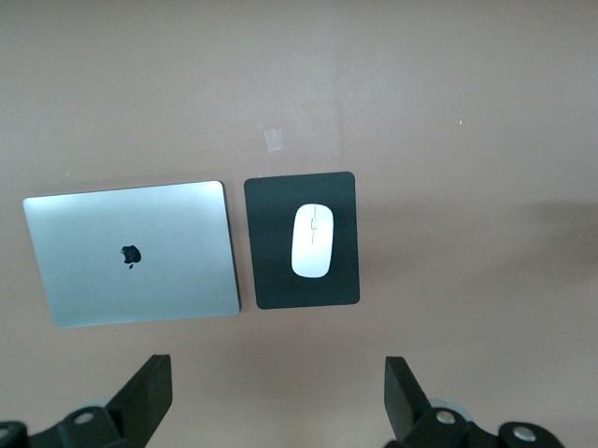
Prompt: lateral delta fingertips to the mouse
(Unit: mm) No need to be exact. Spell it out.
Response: Right twenty-eight millimetres.

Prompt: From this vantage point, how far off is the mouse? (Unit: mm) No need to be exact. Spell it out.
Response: Five hundred thirty-seven millimetres.

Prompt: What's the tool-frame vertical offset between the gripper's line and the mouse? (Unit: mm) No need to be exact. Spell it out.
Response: Up forty-two millimetres.

